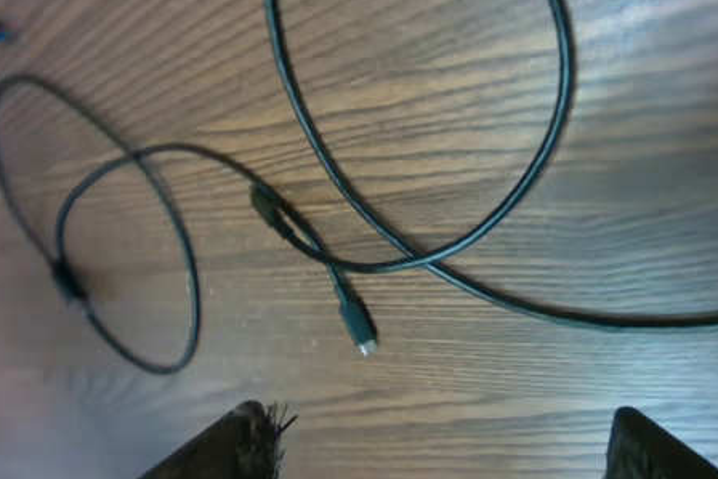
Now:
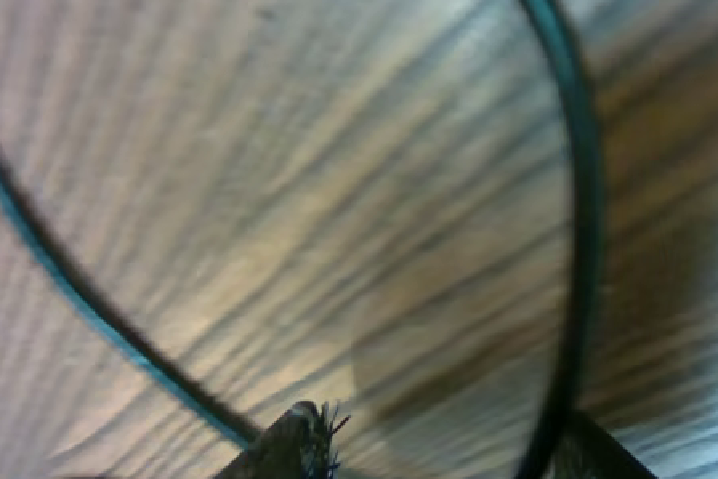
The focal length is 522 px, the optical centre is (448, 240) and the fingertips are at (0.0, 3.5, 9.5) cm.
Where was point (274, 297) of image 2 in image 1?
[389, 114]
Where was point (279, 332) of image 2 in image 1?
[381, 130]
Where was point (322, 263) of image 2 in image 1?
[422, 111]
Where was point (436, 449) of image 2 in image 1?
[424, 215]
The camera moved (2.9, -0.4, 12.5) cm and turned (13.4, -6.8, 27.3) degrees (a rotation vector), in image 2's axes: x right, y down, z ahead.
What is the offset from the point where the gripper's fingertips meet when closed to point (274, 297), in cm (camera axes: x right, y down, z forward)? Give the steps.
Same point in image 1: (389, 114)
Lens distortion: small
Corrected for the turn = (389, 114) rotated by (-13.4, 6.8, -27.3) degrees = (428, 260)
Parallax in x = 428 - 274 = 154 px
Pixels from centre = 428 - 448 = -20 px
Depth = (focal length * move right - pixels from centre * move ahead) / parallax = (522 * 2.9 - (-20) * 12.5) / 154 = (1513.8 - (-250)) / 154 = 1763.8 / 154 = 11.5 cm
Right of the camera = (x - centre x) * depth / focal length = (274 - 448) * 11.5 / 522 = -3.8 cm
Down from the camera = (y - centre y) * depth / focal length = (297 - 240) * 11.5 / 522 = 1.3 cm
Offset = (right, down, depth) - fingertips = (-3.8, 1.3, 11.5) - (0.0, 3.5, 9.5) = (-3.8, -2.2, 2.0) cm
Would the fingertips close on that exact spot? no
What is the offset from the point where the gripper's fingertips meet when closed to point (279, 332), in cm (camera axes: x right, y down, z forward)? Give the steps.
Same point in image 1: (381, 130)
Lens distortion: small
Corrected for the turn = (381, 130) rotated by (-13.4, 6.8, -27.3) degrees = (428, 277)
Parallax in x = 428 - 279 = 149 px
Pixels from centre = 428 - 448 = -20 px
Depth = (focal length * move right - pixels from centre * move ahead) / parallax = (522 * 2.9 - (-20) * 12.5) / 149 = (1513.8 - (-250)) / 149 = 1763.8 / 149 = 11.8 cm
Right of the camera = (x - centre x) * depth / focal length = (279 - 448) * 11.8 / 522 = -3.8 cm
Down from the camera = (y - centre y) * depth / focal length = (332 - 240) * 11.8 / 522 = 2.1 cm
Offset = (right, down, depth) - fingertips = (-3.8, 2.1, 11.8) - (0.0, 3.5, 9.5) = (-3.8, -1.4, 2.3) cm
Would the fingertips close on that exact spot? no
